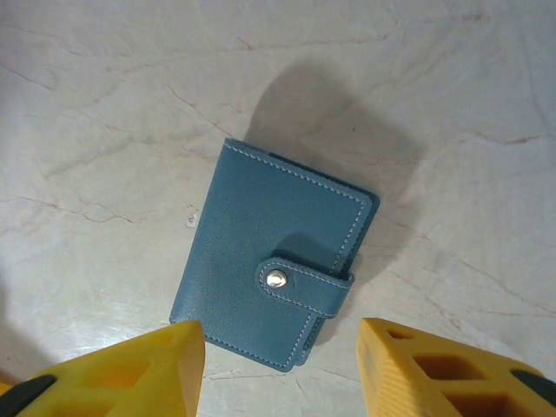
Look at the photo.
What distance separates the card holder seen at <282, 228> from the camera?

16.2 centimetres

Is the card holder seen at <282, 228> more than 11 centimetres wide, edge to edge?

no

